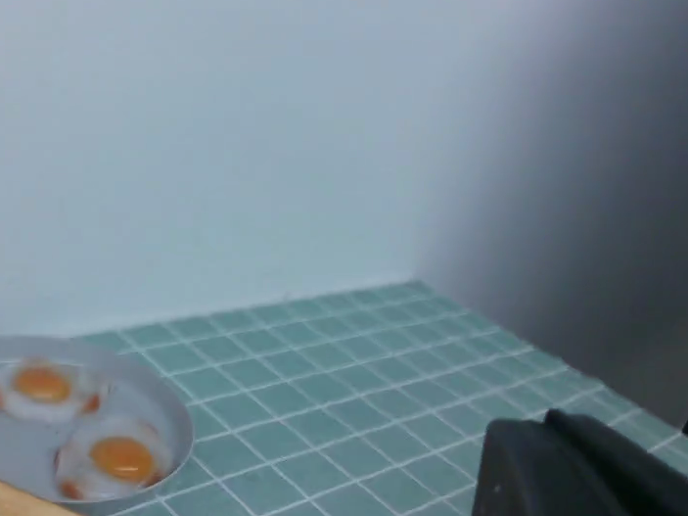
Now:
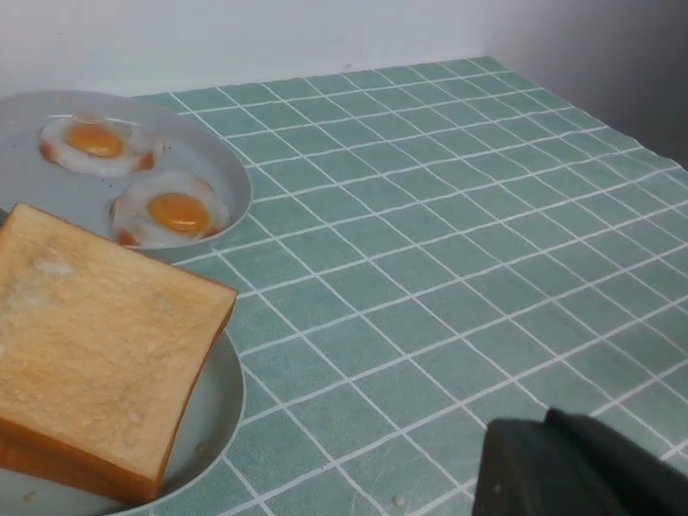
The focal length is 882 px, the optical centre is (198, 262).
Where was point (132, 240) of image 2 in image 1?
[75, 491]
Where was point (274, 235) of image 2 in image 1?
[217, 477]
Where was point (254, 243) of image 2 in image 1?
[197, 486]
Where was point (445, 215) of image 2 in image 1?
[383, 448]
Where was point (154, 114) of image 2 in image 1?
[99, 355]
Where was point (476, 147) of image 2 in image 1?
[409, 374]
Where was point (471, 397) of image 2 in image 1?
out of view
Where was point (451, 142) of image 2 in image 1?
[386, 370]
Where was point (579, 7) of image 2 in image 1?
[497, 234]
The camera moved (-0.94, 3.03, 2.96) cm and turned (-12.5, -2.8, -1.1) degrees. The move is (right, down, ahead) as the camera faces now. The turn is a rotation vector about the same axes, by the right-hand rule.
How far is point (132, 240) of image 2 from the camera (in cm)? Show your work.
Match in image 1: (75, 491)
Lens distortion: small
Without the rotation = (75, 491) rotated by (12.5, 2.8, 1.1) degrees = (120, 291)
Parallax in y = 291 - 240 = 51 px
Pixels from centre = 291 - 262 = 29 px
Depth = (focal length * move down - pixels from centre * move ahead) / parallax = (882 * 3.03 - 29 * 2.96) / 51 = (2672.46 - 85.84) / 51 = 2586.62 / 51 = 50.7 cm
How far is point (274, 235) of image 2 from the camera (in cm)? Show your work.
Match in image 1: (217, 477)
Lens distortion: small
Without the rotation = (217, 477) rotated by (12.5, 2.8, 1.1) degrees = (257, 281)
Parallax in y = 281 - 235 = 46 px
Pixels from centre = 281 - 262 = 19 px
Depth = (focal length * move down - pixels from centre * move ahead) / parallax = (882 * 3.03 - 19 * 2.96) / 46 = (2672.46 - 56.24) / 46 = 2616.22 / 46 = 56.9 cm
